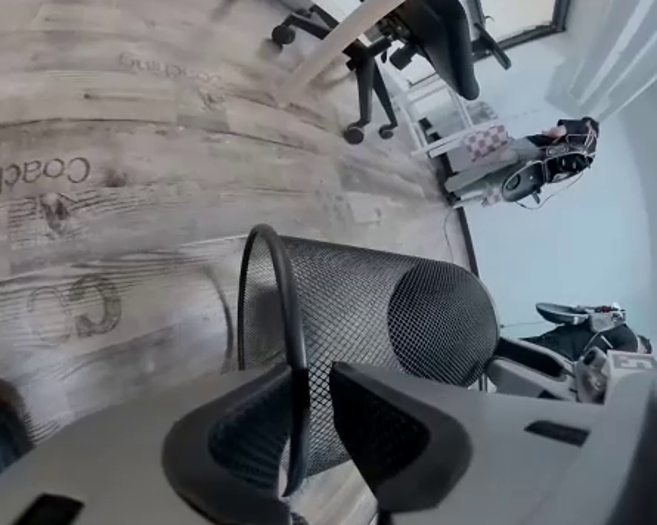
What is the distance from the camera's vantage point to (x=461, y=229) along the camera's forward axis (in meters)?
2.684

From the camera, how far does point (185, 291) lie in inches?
10.13

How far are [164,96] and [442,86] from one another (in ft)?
5.678

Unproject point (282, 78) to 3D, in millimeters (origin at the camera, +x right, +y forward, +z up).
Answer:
(-115, 482, 490)

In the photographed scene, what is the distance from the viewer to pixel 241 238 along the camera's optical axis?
338 mm

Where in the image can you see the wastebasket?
[394,307]

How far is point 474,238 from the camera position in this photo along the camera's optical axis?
2.629 metres

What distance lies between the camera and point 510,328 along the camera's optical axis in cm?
242.5

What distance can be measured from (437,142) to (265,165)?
1.306 meters

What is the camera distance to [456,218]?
250.0cm

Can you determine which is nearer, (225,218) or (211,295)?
(211,295)

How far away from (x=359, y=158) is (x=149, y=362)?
77.1cm

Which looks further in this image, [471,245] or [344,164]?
[471,245]

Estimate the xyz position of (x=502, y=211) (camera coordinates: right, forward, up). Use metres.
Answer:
(2.147, 2.342, 0.613)

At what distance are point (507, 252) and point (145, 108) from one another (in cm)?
331.7

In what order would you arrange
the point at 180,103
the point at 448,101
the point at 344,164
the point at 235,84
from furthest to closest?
the point at 448,101 → the point at 344,164 → the point at 235,84 → the point at 180,103

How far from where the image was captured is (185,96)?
0.279m

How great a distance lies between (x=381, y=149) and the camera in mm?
923
